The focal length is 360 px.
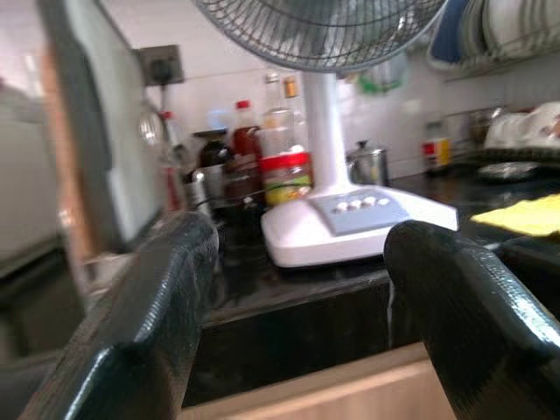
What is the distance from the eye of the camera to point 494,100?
3.287 ft

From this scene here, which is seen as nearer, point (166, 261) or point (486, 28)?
point (166, 261)

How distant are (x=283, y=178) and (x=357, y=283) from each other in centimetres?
35.9

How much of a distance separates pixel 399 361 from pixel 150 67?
776mm

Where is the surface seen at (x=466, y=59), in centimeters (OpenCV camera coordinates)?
(45.2, -36.6, 86.1)

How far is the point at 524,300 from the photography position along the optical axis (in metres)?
0.06

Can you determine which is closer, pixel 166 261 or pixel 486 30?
pixel 166 261

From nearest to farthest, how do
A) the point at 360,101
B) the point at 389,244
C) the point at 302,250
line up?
the point at 389,244, the point at 302,250, the point at 360,101

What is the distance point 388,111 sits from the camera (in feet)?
3.04

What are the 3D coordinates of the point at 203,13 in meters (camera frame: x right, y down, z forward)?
(-0.090, -0.218, 0.391)

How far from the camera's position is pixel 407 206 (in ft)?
1.33

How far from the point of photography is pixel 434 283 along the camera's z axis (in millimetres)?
76

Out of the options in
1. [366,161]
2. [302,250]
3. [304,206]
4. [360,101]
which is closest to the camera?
[302,250]

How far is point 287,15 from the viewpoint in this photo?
41.8 cm

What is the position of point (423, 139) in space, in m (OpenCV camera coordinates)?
(0.384, -0.189, 0.965)

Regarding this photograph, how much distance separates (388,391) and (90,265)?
12.40 inches

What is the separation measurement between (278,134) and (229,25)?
270mm

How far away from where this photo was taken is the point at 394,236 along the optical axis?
9.9 centimetres

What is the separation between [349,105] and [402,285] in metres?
0.86

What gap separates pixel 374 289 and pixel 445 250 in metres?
0.27

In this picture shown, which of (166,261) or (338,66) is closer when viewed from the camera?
(166,261)

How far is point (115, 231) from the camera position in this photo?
1.041 ft

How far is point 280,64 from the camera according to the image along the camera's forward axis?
43.6 centimetres
